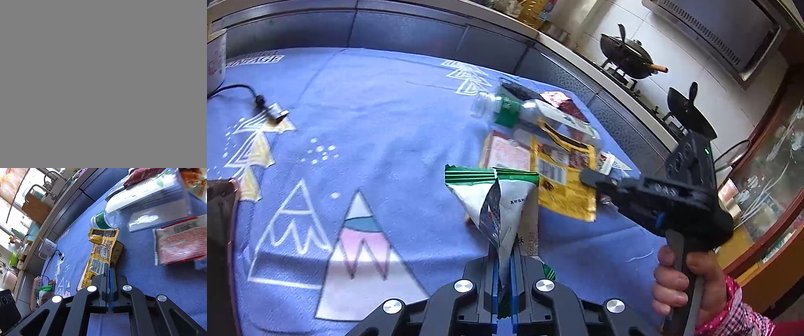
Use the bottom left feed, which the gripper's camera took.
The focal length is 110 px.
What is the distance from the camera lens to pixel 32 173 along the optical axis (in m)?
0.945

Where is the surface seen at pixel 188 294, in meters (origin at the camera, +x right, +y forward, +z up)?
(0.090, 0.089, -0.050)

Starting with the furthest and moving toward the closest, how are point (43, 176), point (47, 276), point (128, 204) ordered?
point (43, 176) > point (47, 276) > point (128, 204)

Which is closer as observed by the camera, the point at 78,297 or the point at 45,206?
the point at 78,297

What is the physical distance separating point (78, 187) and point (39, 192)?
2.721ft

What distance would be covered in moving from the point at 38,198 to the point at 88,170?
2.896 feet

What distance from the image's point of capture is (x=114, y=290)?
8.2cm

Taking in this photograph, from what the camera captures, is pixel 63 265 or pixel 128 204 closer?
pixel 128 204

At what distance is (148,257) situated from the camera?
0.150 m

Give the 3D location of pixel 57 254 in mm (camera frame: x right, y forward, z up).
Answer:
(-232, 531, -13)

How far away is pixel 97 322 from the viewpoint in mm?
168

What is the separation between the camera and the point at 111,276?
10.4 cm

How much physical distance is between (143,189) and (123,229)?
0.345 ft

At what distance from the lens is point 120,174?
52.9 centimetres

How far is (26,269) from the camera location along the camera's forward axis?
1107 mm

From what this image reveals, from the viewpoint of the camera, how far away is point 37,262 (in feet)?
3.348

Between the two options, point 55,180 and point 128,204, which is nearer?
point 128,204

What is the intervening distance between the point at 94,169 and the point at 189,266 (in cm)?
64.1

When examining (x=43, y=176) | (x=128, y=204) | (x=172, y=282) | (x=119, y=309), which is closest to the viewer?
(x=119, y=309)

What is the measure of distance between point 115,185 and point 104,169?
264 millimetres

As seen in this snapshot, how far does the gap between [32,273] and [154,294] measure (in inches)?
55.77

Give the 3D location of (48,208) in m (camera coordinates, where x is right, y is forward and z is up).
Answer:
(-0.653, 1.116, 0.485)

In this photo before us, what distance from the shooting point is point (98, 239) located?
159 millimetres
